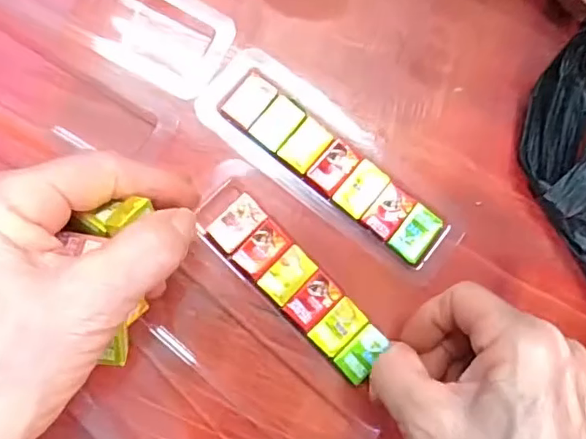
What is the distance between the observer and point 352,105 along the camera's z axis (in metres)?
0.28

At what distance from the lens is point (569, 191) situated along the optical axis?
258 mm

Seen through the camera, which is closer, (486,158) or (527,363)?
(527,363)

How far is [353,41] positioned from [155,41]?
0.323 ft

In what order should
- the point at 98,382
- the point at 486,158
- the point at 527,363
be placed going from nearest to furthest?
1. the point at 527,363
2. the point at 98,382
3. the point at 486,158

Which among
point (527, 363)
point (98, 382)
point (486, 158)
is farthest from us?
point (486, 158)

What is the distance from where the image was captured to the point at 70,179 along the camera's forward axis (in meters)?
0.18

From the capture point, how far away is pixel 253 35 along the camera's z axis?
268 mm

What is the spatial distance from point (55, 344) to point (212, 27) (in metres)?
0.17

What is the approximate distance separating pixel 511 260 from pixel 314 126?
0.395ft

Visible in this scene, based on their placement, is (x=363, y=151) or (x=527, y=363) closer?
(x=527, y=363)

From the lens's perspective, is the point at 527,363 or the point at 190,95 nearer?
the point at 527,363

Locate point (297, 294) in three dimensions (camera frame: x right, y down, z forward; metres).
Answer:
(0.002, 0.035, 0.254)

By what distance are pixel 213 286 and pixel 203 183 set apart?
4.9 cm

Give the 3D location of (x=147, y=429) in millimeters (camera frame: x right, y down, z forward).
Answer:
(-65, 94, 248)

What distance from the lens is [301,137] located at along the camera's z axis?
263 millimetres

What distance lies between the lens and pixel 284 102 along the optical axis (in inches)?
10.45

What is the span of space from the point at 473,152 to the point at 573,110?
5.1 centimetres

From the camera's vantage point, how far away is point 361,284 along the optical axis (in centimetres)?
26.7

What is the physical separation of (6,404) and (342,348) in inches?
5.57

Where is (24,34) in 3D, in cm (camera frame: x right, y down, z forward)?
(-12.8, -8.8, 26.4)

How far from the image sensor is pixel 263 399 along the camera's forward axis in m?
0.26

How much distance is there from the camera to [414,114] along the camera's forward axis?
27.7 centimetres
